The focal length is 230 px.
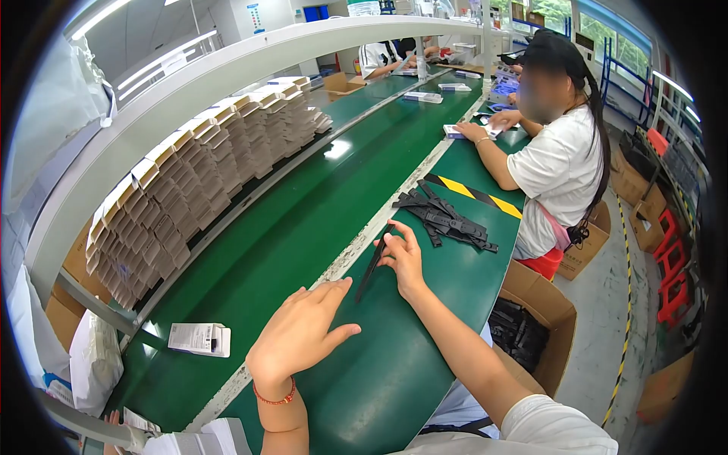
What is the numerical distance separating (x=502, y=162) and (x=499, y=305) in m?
0.673

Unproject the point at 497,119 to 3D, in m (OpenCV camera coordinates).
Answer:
(0.538, -0.440, 0.701)

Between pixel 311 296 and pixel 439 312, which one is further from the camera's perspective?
pixel 439 312

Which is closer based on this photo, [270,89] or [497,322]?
[270,89]

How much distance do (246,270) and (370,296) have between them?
360 mm

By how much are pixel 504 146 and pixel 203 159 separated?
107.2cm

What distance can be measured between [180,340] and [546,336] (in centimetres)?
131.2

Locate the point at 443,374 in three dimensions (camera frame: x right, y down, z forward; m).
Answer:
(0.143, 0.237, 0.322)

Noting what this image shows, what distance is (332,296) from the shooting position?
0.834 ft

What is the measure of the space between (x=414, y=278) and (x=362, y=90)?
68.20 inches

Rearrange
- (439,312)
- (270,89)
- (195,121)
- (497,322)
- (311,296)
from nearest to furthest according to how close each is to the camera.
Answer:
1. (311,296)
2. (439,312)
3. (195,121)
4. (270,89)
5. (497,322)

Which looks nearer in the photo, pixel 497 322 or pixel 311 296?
pixel 311 296

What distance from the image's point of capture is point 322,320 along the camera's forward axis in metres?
0.226

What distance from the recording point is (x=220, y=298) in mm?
507

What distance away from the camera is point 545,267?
2.538 ft

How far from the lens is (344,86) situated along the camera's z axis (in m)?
2.645

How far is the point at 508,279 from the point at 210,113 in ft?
4.258

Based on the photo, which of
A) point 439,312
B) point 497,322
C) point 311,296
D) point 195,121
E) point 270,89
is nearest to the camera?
point 311,296

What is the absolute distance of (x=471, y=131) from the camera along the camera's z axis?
68.8cm

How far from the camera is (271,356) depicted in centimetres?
18.8

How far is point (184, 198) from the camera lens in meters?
0.568

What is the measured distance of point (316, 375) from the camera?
35.7 centimetres

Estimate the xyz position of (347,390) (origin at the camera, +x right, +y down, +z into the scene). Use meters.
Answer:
(-0.019, 0.264, 0.331)
